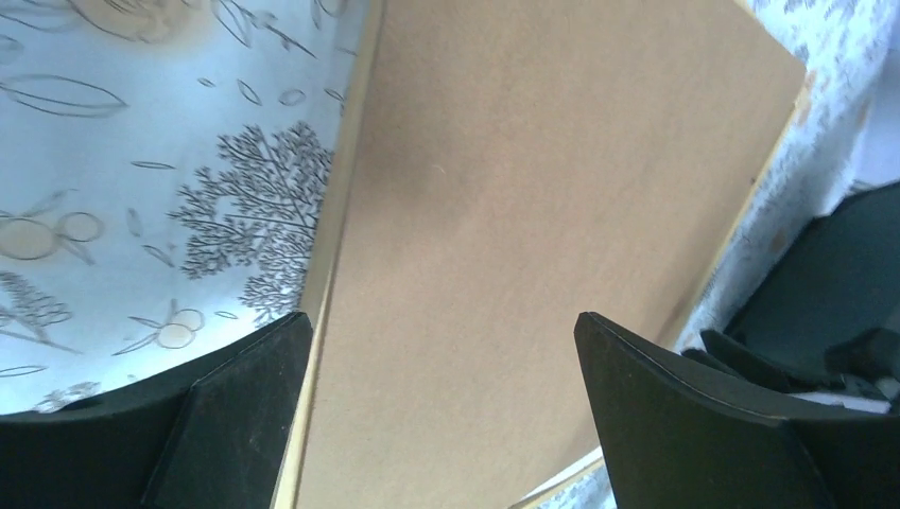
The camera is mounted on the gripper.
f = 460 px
**Question:** How far do the fingertips need to slide left or right to match up with the brown backing board at (573, 124)?
a: right by 6 cm
b: left by 6 cm
**Answer:** a: right by 6 cm

**Question:** How far does the hand have to reach forward to get level with the brown backing board at (573, 124)?
a: 7 cm
b: 10 cm
**Answer:** b: 10 cm

